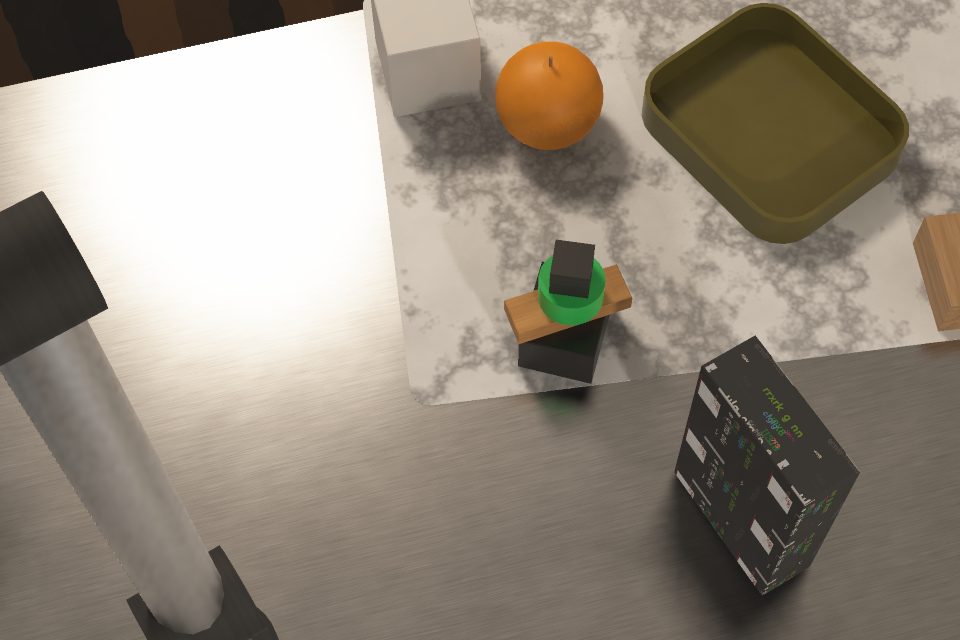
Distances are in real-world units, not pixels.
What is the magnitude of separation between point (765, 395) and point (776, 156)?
32.1 cm

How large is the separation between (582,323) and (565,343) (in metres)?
0.019

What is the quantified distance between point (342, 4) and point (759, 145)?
0.652 meters

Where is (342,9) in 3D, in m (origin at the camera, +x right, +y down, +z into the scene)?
(-0.147, -0.333, 1.704)

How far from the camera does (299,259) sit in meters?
1.154

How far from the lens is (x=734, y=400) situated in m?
0.916

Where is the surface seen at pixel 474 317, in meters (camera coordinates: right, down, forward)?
(-0.004, -0.002, 1.130)

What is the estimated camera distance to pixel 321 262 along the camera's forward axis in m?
1.153

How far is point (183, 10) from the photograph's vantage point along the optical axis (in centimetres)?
164.0

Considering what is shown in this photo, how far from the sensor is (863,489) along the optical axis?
1.067 m

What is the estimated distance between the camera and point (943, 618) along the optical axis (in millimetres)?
1026

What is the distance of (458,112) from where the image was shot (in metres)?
1.211

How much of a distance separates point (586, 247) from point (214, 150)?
1.070 ft

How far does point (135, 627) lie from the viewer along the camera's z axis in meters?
1.029

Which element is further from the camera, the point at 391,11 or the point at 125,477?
the point at 391,11

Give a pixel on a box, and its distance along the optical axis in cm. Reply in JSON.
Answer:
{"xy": [762, 465], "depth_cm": 91.6}

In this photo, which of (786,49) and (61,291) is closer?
(61,291)

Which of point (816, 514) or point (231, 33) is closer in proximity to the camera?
point (816, 514)
